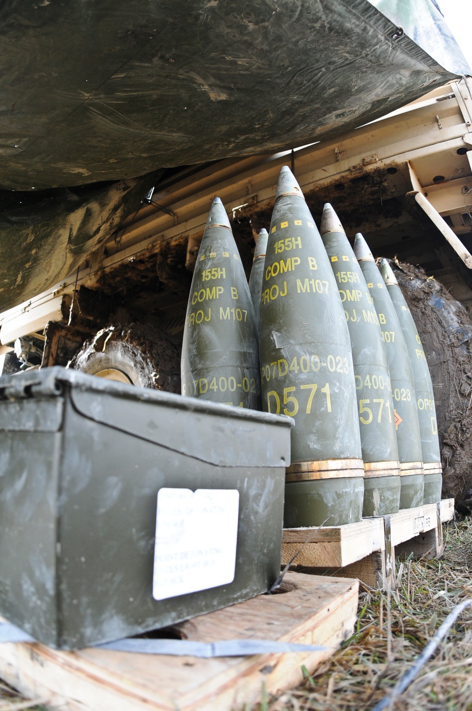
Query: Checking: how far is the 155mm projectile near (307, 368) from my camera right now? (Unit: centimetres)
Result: About 105.6 centimetres
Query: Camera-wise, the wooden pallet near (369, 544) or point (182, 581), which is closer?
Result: Point (182, 581)
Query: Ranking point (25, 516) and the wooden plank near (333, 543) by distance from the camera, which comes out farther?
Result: The wooden plank near (333, 543)
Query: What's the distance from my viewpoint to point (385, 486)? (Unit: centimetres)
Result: About 121.0 centimetres
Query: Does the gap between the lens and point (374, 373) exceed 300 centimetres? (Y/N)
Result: N
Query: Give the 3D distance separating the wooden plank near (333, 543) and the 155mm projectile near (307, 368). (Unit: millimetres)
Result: About 297 millimetres
